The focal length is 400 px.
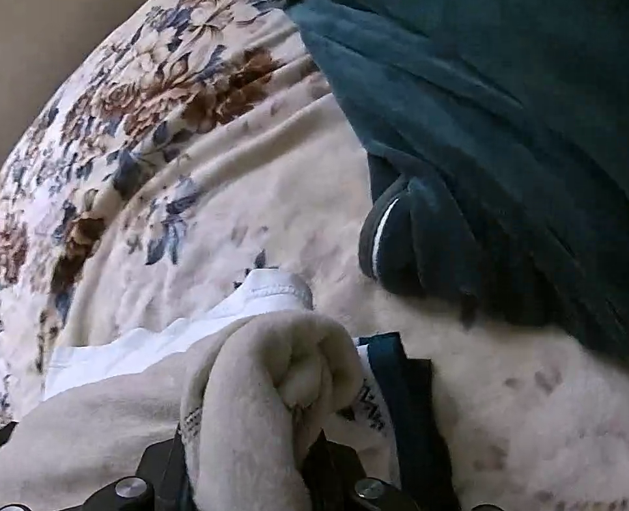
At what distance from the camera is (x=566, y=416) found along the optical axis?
211 millimetres

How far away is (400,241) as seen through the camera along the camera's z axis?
0.858 ft

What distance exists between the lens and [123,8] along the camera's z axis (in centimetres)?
94.7

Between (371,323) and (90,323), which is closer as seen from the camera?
(371,323)

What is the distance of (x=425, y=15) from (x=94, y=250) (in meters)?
0.506

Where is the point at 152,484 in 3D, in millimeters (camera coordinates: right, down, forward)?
(-34, 49, 71)

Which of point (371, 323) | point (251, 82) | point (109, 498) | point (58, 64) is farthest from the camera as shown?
point (58, 64)

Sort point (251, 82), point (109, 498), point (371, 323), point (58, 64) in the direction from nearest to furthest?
point (109, 498)
point (371, 323)
point (251, 82)
point (58, 64)

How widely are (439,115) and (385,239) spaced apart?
0.306ft

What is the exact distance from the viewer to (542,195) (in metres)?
0.204

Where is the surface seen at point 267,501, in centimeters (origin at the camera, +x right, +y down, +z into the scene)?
(-0.8, 4.8, 6.8)

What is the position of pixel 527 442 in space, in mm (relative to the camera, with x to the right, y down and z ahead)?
(147, 116, 218)

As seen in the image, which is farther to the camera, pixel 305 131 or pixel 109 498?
pixel 305 131

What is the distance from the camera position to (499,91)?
0.681ft

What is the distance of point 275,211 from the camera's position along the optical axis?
14.50 inches

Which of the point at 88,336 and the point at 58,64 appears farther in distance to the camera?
the point at 58,64

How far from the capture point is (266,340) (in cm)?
9.2

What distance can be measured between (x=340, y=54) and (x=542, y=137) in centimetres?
19.9

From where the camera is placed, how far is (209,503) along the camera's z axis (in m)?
0.069

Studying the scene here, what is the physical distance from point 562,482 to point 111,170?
635mm

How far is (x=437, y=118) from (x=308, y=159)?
0.463 ft

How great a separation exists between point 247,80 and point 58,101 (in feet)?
2.420

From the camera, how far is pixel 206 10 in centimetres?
55.3
